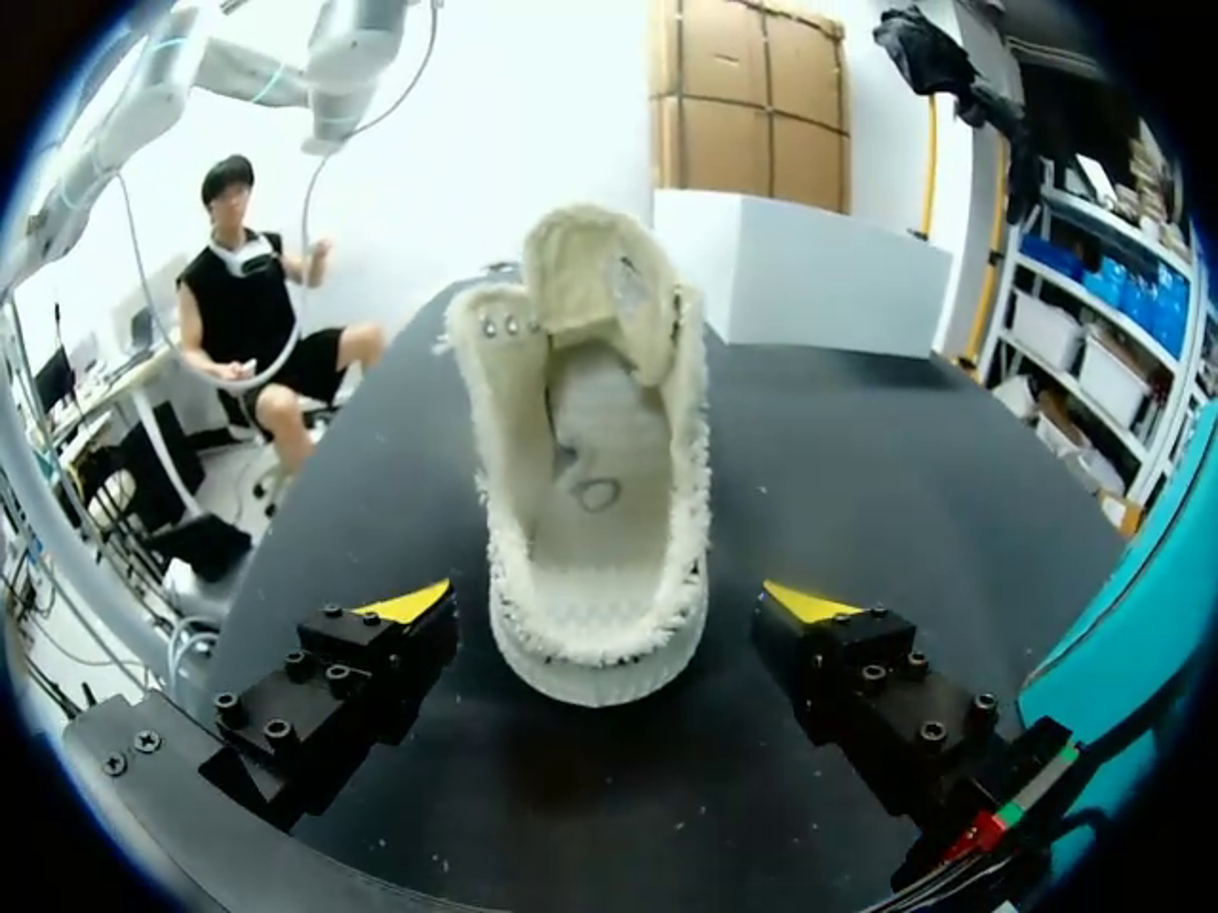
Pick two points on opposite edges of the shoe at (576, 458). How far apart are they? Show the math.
True size ≈ 7.6 cm
Edge pixels: (479, 473), (707, 438)
Size in pixels = sqrt((707 - 479)^2 + (473 - 438)^2) = 231 px
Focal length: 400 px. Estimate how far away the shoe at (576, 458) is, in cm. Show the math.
Distance = focal length * true size / size in pixels = 400 * 7.6 / 231 = 13.2 cm
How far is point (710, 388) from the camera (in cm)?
28.8
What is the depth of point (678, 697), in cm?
11.6
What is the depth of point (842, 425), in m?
0.25
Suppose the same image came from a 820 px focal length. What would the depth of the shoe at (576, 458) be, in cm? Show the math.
Distance = focal length * true size / size in pixels = 820 * 7.6 / 231 = 27.0 cm
